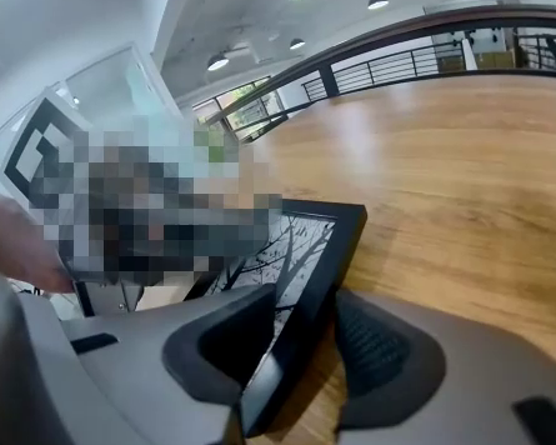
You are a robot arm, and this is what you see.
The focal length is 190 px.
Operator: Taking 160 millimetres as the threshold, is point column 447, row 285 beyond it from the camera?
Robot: Nope.
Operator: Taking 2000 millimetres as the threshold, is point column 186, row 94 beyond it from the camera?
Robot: Yep.
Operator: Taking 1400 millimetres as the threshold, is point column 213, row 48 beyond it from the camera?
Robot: Yep.
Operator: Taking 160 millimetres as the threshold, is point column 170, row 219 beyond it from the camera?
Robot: Nope.
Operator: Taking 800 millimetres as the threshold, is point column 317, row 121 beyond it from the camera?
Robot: Nope.
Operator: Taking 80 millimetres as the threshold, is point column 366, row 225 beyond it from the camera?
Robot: Yep.
